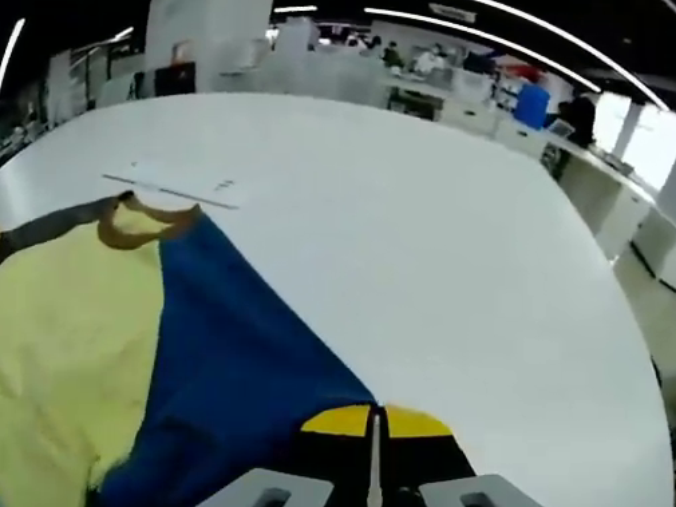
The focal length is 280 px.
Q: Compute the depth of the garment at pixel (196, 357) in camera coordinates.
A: About 13.0 cm from the camera.
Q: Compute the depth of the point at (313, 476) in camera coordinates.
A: About 5.6 cm from the camera.
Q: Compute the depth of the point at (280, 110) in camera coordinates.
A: About 56.1 cm from the camera.
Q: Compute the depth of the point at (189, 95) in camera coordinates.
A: About 78.5 cm from the camera.
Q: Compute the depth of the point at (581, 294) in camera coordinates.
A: About 19.8 cm from the camera.
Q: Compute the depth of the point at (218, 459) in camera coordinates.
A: About 9.0 cm from the camera.
